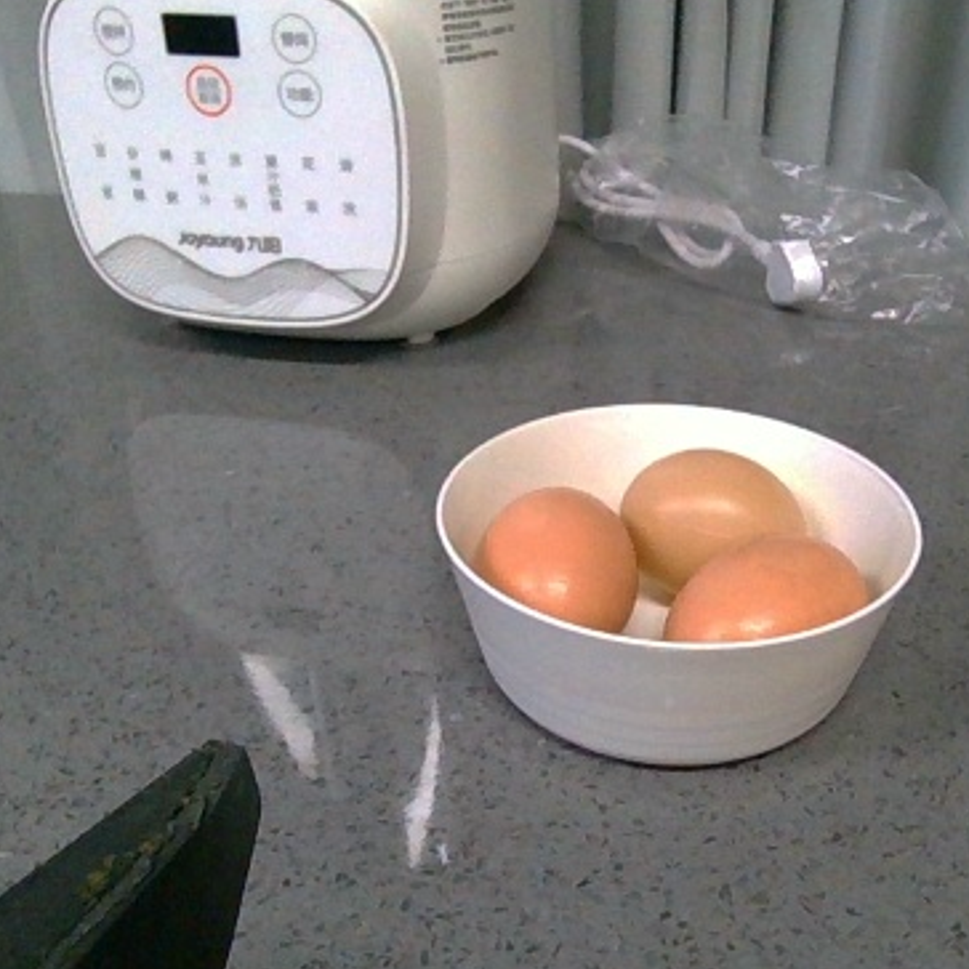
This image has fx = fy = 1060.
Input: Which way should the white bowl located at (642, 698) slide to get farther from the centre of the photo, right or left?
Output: right
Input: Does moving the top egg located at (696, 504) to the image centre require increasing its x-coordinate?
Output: no
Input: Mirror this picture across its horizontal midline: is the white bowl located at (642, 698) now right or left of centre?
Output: right
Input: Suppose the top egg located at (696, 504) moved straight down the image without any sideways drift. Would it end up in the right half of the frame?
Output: yes
